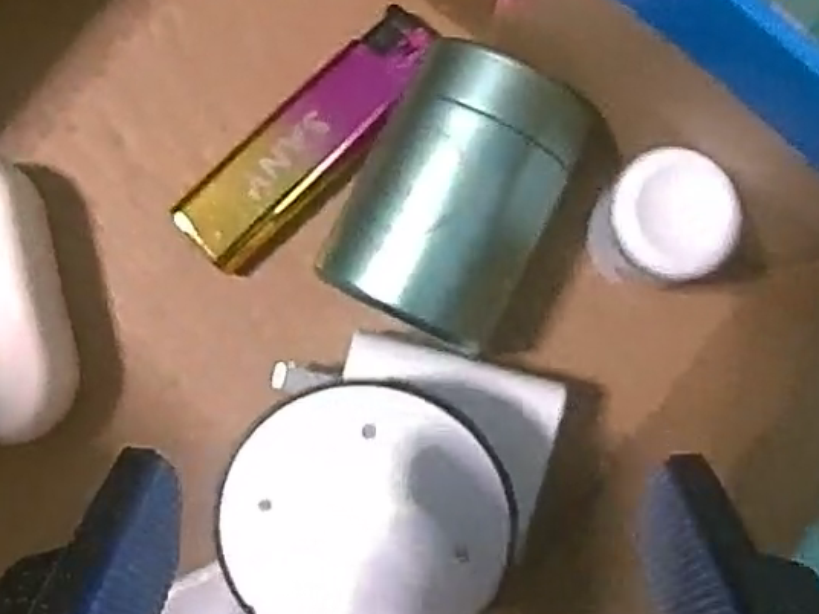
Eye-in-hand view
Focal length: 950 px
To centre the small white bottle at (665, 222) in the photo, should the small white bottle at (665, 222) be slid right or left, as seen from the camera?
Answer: left
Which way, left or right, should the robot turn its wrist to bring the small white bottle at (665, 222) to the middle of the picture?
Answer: right
